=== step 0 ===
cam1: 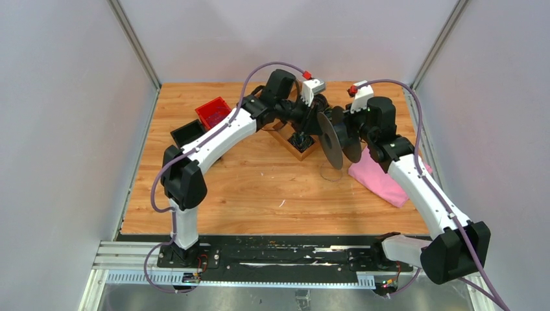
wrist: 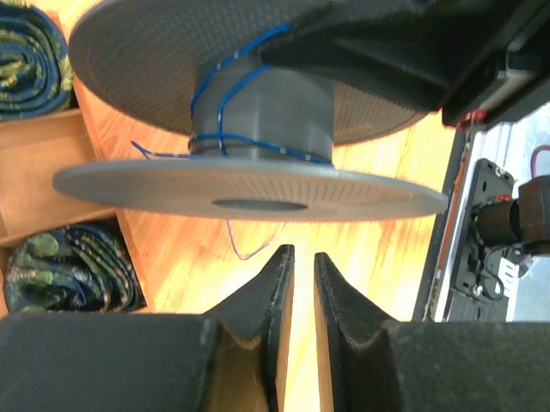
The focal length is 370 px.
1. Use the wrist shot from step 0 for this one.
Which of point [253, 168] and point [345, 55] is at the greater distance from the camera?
point [345, 55]
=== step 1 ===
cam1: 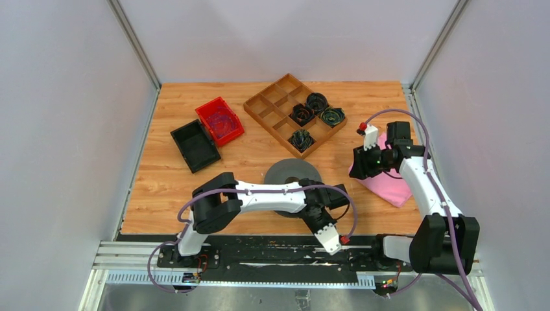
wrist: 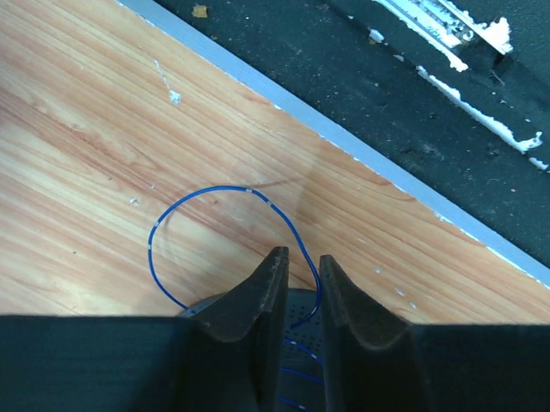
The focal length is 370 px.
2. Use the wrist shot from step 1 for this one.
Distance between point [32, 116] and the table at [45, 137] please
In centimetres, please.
about 1.0 cm
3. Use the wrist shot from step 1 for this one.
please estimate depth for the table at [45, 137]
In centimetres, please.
about 16.5 cm
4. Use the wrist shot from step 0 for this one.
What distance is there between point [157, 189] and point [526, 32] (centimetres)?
about 13.3 cm
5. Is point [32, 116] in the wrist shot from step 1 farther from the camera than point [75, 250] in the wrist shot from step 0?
no
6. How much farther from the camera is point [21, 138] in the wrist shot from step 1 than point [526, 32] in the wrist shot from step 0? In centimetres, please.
7.3 cm
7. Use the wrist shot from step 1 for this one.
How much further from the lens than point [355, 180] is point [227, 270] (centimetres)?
about 4.5 cm
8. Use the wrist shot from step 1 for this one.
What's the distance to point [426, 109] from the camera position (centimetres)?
about 13.5 cm
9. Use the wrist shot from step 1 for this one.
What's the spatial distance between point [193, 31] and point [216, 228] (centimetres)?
about 8.2 cm
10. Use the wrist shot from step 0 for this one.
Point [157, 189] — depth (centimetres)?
about 14.9 cm
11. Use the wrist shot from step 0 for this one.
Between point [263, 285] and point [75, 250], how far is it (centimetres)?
about 22.7 cm
